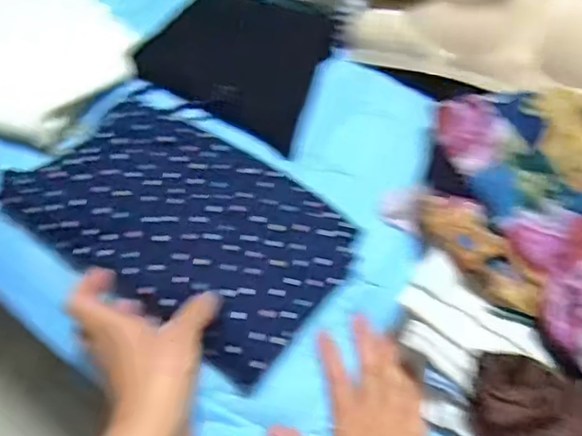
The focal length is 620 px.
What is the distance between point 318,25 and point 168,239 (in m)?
0.344

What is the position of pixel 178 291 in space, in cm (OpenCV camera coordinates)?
(-9.1, 6.0, 50.1)

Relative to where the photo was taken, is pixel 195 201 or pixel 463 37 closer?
pixel 195 201

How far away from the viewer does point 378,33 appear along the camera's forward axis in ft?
2.195

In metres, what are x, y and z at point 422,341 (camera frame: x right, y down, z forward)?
(0.102, 0.095, 0.487)

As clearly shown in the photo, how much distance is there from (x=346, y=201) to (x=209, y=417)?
22.9 centimetres

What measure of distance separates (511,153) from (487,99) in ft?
0.274

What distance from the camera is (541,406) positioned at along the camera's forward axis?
1.477 ft

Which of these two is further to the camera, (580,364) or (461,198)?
(461,198)

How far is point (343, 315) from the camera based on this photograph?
0.544 m

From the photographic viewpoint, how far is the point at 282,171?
1.944ft

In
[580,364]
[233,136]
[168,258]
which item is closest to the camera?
[580,364]

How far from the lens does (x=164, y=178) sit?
0.552 meters

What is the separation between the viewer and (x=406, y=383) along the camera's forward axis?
525 millimetres

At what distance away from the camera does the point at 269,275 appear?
0.509 m

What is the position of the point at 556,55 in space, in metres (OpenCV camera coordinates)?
(0.263, -0.161, 0.614)

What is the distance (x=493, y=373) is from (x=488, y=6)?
0.366 meters

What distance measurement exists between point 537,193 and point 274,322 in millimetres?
235

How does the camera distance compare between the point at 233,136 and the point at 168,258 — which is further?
the point at 233,136

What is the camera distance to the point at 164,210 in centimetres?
53.3

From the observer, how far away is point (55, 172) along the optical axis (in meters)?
0.540

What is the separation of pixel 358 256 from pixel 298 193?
0.079 meters

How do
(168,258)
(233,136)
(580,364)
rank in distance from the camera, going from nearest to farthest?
(580,364) < (168,258) < (233,136)
